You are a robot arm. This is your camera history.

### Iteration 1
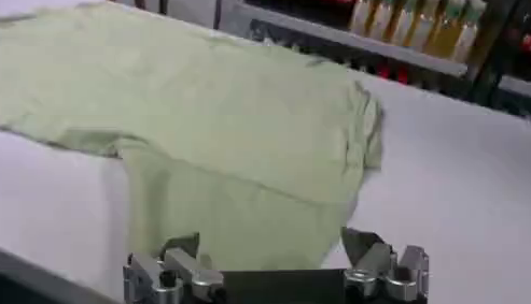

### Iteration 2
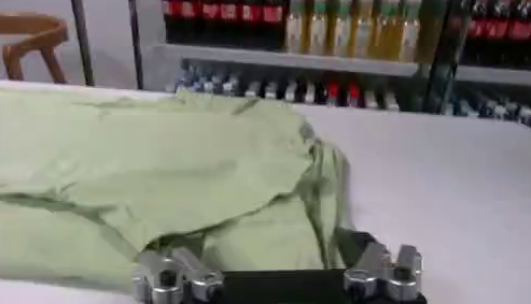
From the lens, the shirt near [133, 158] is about 35.0 centimeters away.
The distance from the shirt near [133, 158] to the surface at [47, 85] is 31.1 centimeters.
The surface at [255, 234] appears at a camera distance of 25.5 centimeters.
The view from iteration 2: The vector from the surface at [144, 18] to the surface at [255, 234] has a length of 111.8 centimeters.

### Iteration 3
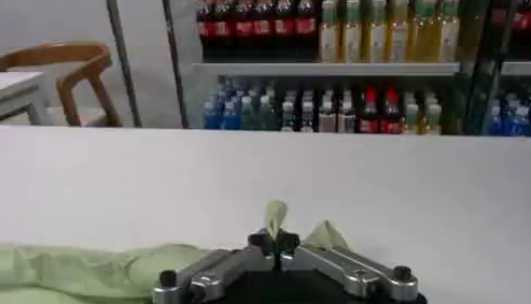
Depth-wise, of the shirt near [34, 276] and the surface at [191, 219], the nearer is the shirt near [34, 276].
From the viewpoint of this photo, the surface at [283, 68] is 121.5 centimeters away.
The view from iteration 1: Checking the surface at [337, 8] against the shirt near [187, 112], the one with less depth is the shirt near [187, 112].

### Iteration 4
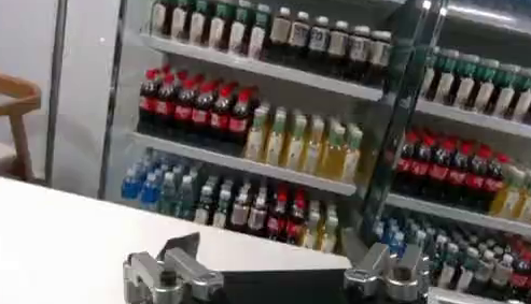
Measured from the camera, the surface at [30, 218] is 51.5 centimeters away.
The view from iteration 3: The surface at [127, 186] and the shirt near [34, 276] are 15.2 centimeters apart.
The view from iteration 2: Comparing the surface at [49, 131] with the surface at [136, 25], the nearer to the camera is the surface at [49, 131].
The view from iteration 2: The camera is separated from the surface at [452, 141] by 43.5 centimeters.
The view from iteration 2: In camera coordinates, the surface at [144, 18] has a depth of 117.9 centimeters.
